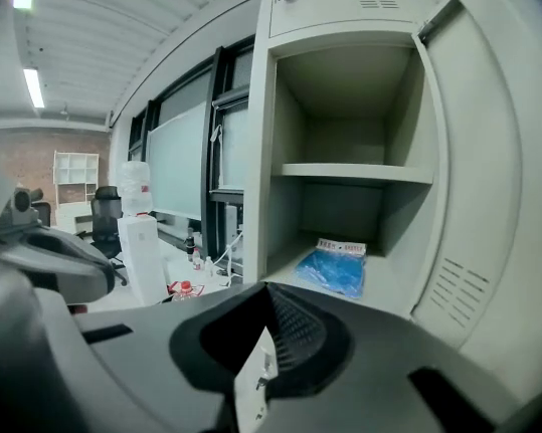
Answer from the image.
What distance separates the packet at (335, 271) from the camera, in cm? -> About 28.0 centimeters.
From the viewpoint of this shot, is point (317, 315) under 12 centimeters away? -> Yes.
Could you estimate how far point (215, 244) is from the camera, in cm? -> About 143.7 centimeters.
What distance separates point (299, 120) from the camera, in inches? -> About 16.4 inches.
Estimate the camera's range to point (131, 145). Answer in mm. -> About 2254 millimeters.
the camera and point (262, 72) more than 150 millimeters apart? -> Yes.
